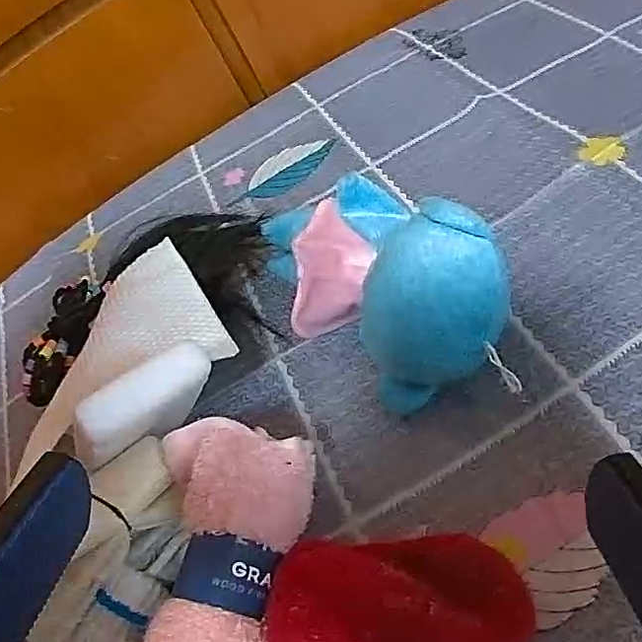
Is the breadth of the teal toy seen at column 434, row 306 smaller than 38 millimetres?
=> no
